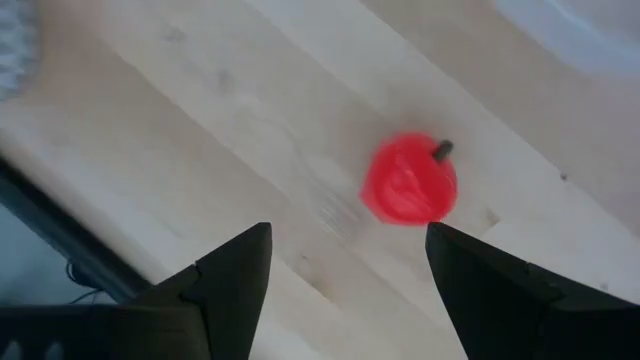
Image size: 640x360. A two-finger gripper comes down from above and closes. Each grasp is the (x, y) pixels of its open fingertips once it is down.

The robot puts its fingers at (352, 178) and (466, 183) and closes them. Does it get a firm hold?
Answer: Yes

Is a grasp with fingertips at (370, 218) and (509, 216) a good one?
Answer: No

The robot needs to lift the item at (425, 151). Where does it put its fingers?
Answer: [[345, 187], [471, 164]]

